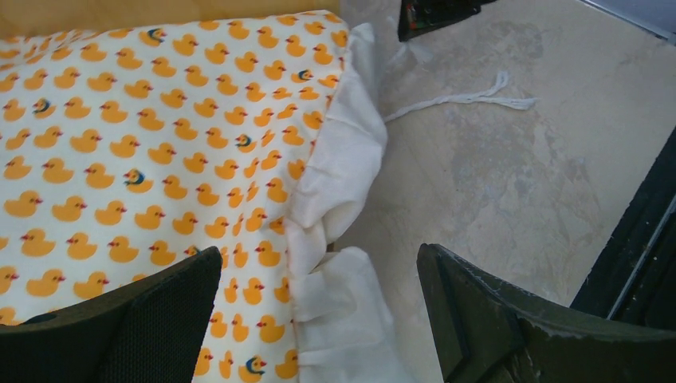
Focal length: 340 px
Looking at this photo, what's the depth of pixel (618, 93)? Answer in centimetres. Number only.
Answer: 39.7
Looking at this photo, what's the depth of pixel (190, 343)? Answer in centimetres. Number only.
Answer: 10.9
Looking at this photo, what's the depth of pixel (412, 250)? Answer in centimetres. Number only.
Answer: 34.7
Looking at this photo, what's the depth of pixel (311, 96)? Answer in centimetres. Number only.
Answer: 25.7
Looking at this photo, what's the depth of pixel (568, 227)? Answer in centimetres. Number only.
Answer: 34.7
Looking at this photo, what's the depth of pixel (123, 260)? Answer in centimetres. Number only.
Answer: 20.3
